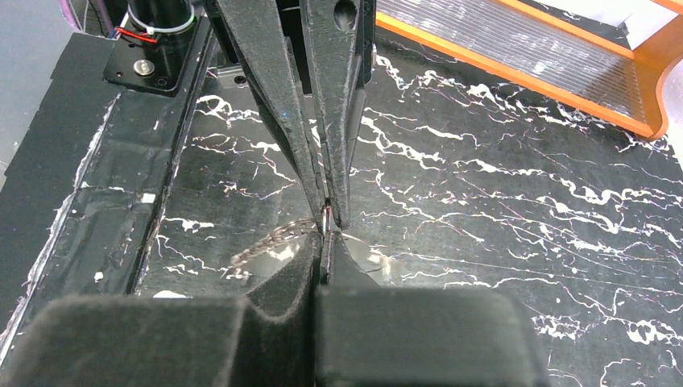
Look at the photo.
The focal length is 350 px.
Operator: Which is nearer to us in this shot, the surface at (619,143) or the table @ (451,201)?
a: the table @ (451,201) b: the surface at (619,143)
Robot: a
Operator: What depth would a depth sensor at the camera report for the surface at (490,125)?
a: 84.7 cm b: 25.4 cm c: 46.4 cm
Robot: c
Operator: Does the surface at (256,135) lie farther from the camera than the surface at (529,101)?
a: No b: Yes
Robot: a
Operator: What's the distance from my viewpoint to the surface at (193,32)?
a: 5.8 cm b: 39.3 cm c: 20.8 cm d: 11.0 cm
Robot: b
